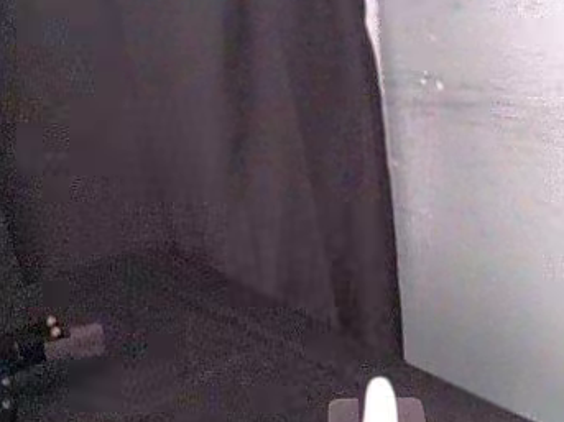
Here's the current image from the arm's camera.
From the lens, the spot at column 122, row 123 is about 82.8 centimetres away.
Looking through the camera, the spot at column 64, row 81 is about 78.0 centimetres away.
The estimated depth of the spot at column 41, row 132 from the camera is 78.9 centimetres.
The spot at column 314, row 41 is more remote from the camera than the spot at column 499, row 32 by 12.7 centimetres.
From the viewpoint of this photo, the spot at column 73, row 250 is 85.7 centimetres away.
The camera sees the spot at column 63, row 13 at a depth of 75.5 centimetres.
